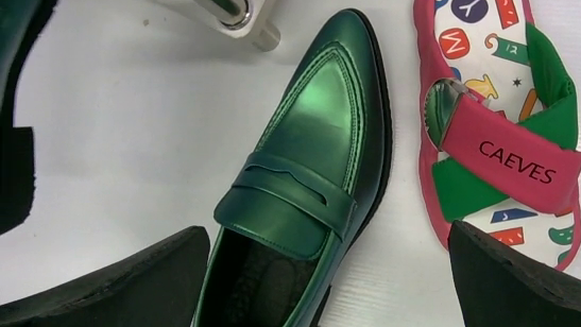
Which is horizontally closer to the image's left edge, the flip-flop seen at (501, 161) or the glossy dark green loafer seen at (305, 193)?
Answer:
the glossy dark green loafer
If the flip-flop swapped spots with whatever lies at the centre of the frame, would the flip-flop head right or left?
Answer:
left
